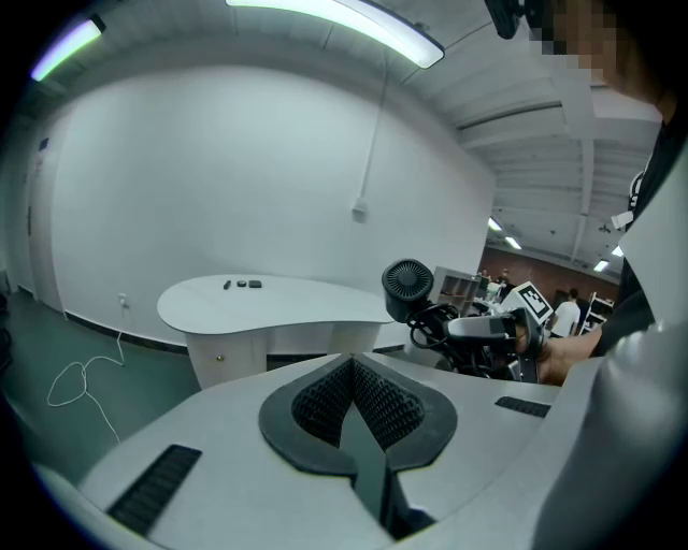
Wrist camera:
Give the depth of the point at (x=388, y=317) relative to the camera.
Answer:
0.83 m
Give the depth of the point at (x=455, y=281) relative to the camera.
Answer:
1.60 m
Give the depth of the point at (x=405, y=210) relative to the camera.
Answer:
1.26 m
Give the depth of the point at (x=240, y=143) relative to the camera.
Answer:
0.72 m
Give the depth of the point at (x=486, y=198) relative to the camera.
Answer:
1.65 m
